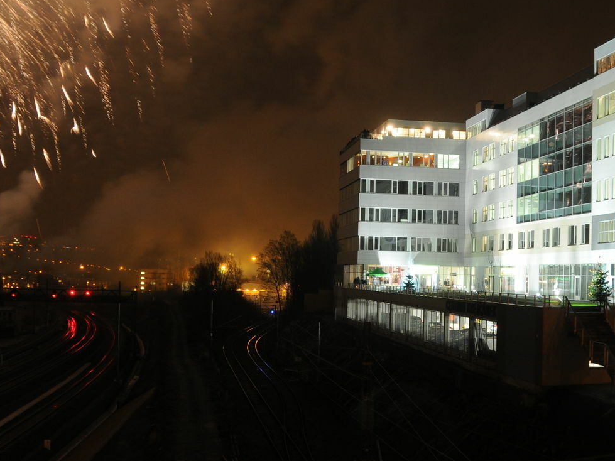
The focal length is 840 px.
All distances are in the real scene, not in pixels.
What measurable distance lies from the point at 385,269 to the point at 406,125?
12867mm

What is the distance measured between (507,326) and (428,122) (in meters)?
44.0

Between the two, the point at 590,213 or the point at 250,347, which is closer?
the point at 590,213

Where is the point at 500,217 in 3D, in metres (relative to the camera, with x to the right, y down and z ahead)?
(14.61, -0.97, 62.21)

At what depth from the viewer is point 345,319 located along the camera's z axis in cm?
7026

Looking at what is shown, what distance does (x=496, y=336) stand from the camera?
3241 cm

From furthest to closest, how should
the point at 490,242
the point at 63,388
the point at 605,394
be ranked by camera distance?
1. the point at 490,242
2. the point at 63,388
3. the point at 605,394

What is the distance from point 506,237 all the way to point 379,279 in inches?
455

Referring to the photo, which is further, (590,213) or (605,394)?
(590,213)

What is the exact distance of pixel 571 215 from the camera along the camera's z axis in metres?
49.5

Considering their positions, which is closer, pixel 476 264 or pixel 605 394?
pixel 605 394

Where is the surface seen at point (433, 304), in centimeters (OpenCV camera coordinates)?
(673, 396, 4391)

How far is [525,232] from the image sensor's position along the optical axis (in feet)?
187

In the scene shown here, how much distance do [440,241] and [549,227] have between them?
18546 mm

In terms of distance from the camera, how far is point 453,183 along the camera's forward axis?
71.3 meters

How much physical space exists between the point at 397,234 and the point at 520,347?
4126 centimetres

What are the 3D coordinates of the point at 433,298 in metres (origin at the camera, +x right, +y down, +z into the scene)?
(6.67, 3.58, 43.76)

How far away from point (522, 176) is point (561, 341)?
100ft

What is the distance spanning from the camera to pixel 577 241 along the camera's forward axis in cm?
4860

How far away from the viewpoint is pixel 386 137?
7239cm

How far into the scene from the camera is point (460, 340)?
3820 cm

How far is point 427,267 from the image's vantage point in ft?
231

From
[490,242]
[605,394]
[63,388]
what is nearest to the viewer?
[605,394]
